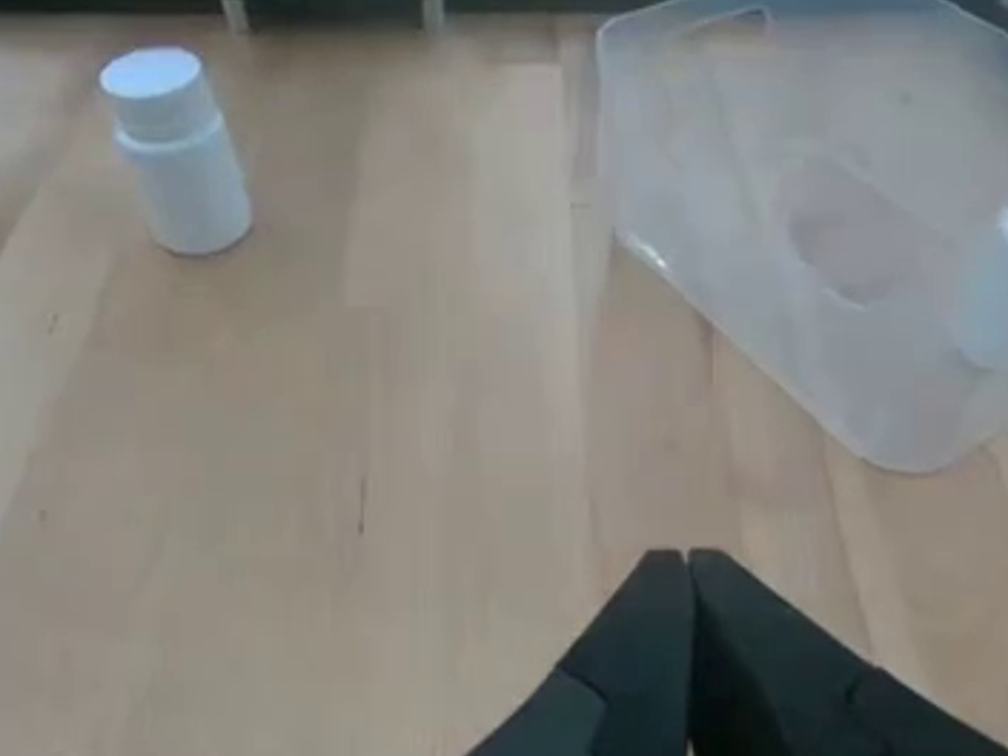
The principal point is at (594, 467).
**With axes x right, y down, z forward, give the vector in inches that goes from the camera to the white pill bottle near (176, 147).**
(-6.1, -4.8, 13.7)

